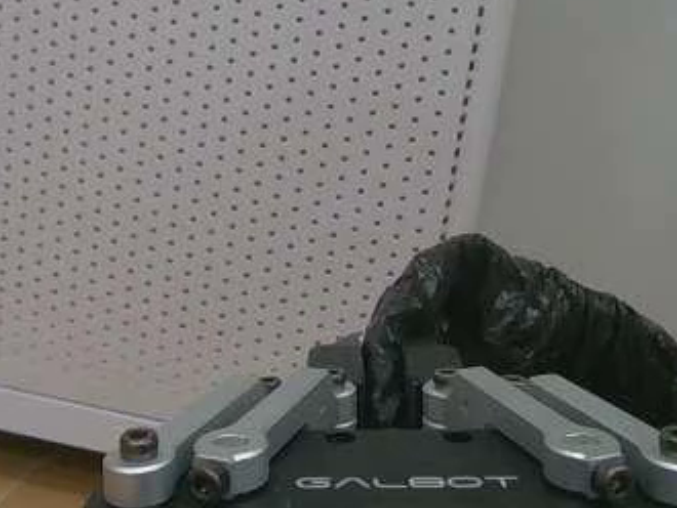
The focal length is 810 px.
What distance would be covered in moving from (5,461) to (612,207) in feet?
2.63

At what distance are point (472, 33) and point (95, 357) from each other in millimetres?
433

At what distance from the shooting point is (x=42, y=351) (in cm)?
74.3

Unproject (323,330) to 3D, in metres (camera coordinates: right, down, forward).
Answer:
(-0.013, 0.064, 0.694)

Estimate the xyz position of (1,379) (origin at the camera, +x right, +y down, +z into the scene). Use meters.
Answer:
(-0.311, 0.115, 0.759)

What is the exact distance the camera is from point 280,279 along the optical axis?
2.247ft

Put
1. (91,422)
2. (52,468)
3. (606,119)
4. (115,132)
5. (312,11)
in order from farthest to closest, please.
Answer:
1. (606,119)
2. (52,468)
3. (91,422)
4. (115,132)
5. (312,11)

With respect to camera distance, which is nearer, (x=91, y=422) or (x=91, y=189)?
(x=91, y=189)

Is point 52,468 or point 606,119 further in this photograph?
point 606,119

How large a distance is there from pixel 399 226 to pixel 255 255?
124 millimetres

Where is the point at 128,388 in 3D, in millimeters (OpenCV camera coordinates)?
(-188, 119, 738)

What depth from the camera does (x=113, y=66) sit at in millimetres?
657

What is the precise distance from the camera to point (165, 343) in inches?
28.32

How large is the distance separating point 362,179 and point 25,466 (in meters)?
0.46

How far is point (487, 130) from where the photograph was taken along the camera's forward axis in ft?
2.09

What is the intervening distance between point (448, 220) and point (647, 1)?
568 millimetres

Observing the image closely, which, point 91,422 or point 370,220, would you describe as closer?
point 370,220

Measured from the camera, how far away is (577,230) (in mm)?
1116

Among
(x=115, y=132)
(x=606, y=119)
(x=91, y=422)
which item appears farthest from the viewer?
(x=606, y=119)

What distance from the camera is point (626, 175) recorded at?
3.557 ft

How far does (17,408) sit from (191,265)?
0.748 ft

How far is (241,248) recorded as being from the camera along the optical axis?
68.3 cm

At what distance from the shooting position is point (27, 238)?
2.342ft
